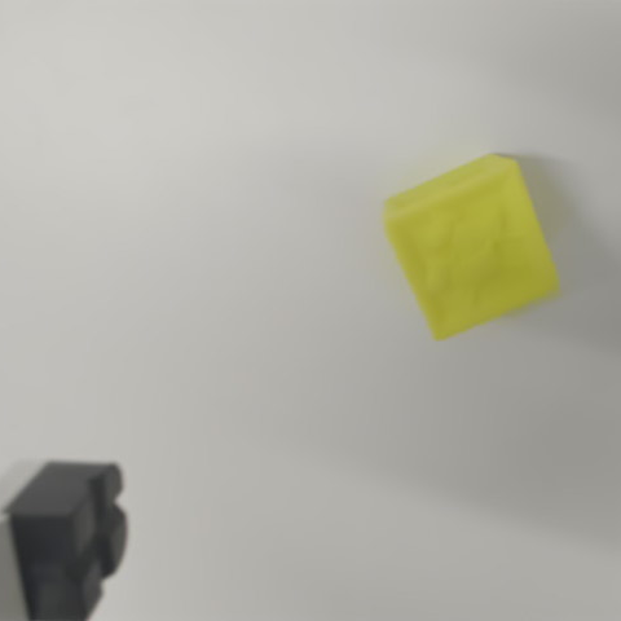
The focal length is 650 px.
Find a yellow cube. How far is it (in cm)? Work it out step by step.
Location: (463, 232)
Edge pixels: (405, 272), (536, 217)
Apparent size = √((536 − 405)² + (272 − 217)²) = 142 px
Real size ≈ 5.3 cm
Depth = focal length × real size / apparent size = 650 × 5.3 / 142 = 24.3 cm
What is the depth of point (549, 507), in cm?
34.0
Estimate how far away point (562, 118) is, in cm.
28.6
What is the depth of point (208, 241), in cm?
29.9
